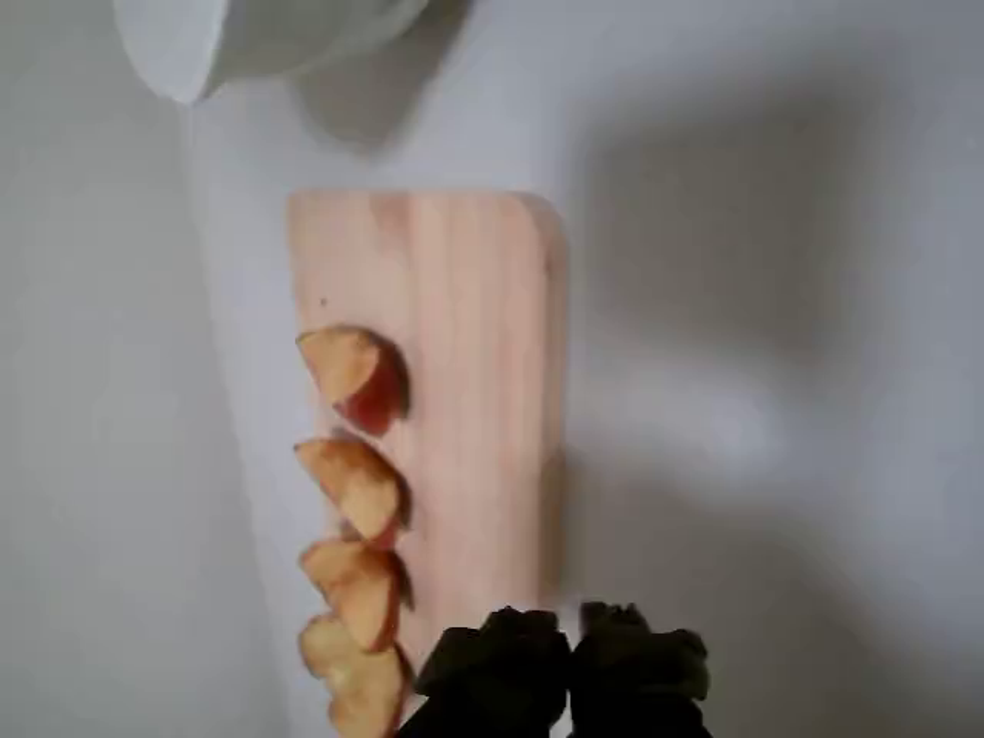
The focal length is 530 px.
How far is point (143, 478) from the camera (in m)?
0.309
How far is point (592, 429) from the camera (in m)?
0.108
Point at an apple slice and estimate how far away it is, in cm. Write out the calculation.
Location: (357, 577)
Opposite edges: (331, 540), (395, 629)
Size in the image = √((395 − 331)² + (629 − 540)²) = 110 px
Actual size ≈ 3.6 cm
Distance = focal length × actual size / size in the image = 530 × 3.6 / 110 = 17.3 cm
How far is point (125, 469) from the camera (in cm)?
30.2
